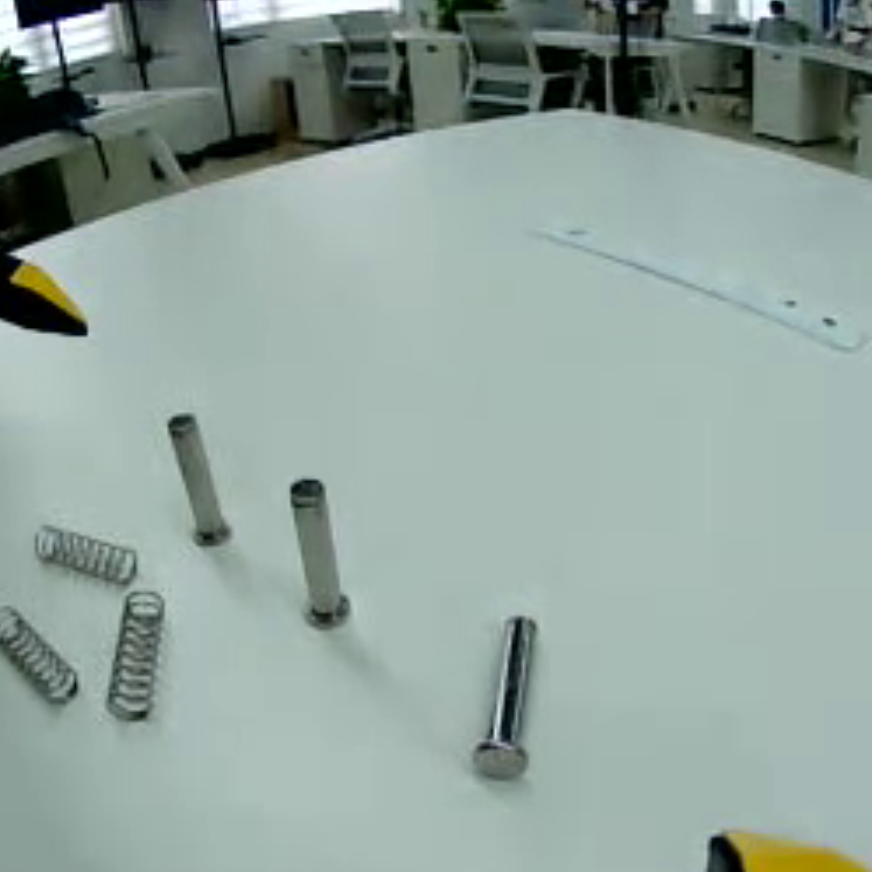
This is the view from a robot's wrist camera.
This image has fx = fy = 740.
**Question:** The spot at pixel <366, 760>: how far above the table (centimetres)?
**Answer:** 0.0cm

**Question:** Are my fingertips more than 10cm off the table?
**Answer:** no

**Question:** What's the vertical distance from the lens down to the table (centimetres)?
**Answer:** 20.3cm

